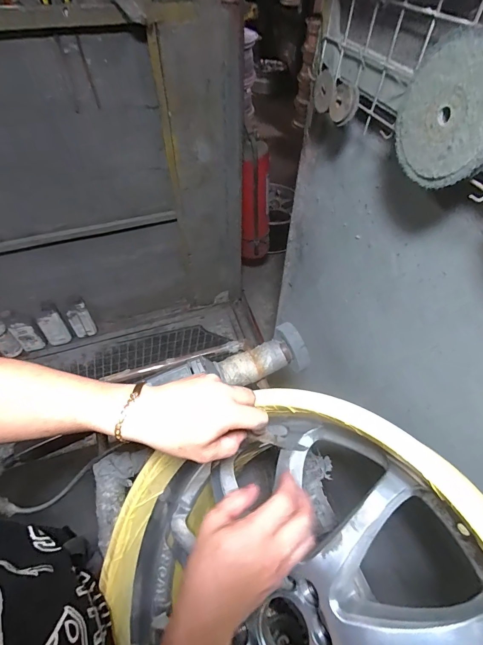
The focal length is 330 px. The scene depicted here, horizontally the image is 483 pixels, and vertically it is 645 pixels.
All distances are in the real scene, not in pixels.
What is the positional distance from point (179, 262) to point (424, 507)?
1.153 metres

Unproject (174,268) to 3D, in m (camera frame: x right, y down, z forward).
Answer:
(-0.286, -0.229, 1.426)

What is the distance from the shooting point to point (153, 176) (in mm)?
1132

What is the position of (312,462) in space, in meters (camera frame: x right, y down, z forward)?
(0.116, 0.229, 0.545)

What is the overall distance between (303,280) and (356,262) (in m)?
0.227

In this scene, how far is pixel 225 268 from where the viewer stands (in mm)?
1473

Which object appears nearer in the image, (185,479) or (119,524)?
(119,524)

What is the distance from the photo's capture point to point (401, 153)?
394 mm

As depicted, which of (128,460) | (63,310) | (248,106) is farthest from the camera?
(248,106)

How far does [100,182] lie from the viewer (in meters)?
1.110

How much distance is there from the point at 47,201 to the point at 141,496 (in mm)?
1018

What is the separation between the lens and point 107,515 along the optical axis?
0.497m

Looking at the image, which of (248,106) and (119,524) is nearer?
(119,524)

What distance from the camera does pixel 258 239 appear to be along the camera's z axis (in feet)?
4.633

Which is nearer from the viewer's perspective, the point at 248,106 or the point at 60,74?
the point at 60,74

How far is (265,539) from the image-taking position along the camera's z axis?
0.894 ft

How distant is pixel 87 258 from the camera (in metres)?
1.244

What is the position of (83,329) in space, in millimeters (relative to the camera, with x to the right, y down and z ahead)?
(-664, 29, 1395)

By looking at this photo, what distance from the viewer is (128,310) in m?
1.485

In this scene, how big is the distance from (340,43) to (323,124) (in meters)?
0.150

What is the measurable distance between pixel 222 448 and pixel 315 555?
139 mm

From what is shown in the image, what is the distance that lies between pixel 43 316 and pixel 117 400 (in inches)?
46.84

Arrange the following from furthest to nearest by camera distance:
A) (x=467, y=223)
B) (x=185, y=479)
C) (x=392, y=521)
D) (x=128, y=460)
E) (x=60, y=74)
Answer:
(x=60, y=74), (x=392, y=521), (x=128, y=460), (x=185, y=479), (x=467, y=223)
